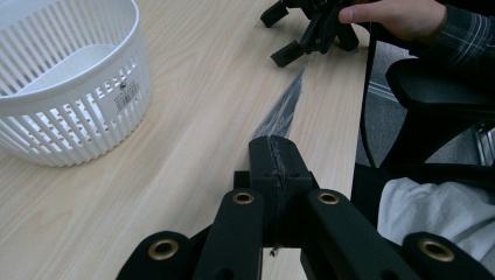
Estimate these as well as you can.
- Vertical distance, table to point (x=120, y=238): 0.0 inches.
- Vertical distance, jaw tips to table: 5.4 inches.
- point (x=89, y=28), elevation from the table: 2.1 inches.
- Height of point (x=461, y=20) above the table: 3.7 inches.
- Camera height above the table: 9.1 inches.
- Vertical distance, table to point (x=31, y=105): 3.6 inches.
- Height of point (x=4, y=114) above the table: 3.4 inches.
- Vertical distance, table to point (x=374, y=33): 1.0 inches.
